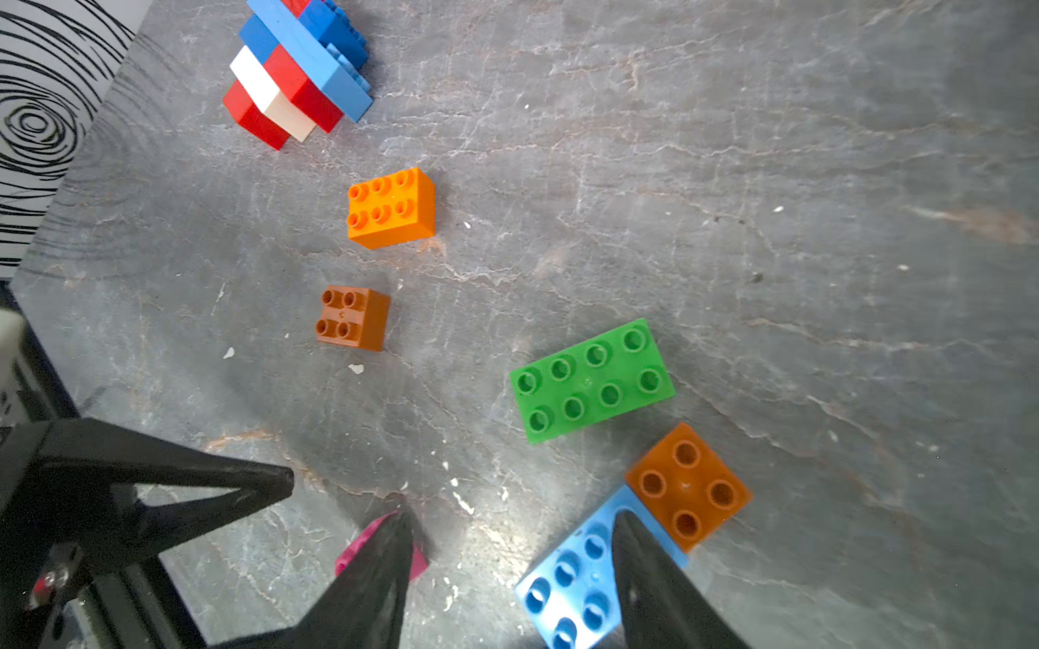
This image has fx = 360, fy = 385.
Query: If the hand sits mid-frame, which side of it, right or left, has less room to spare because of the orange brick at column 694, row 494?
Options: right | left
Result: right
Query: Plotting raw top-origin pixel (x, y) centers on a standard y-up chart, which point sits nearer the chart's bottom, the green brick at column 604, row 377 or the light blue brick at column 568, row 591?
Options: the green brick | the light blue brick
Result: the green brick
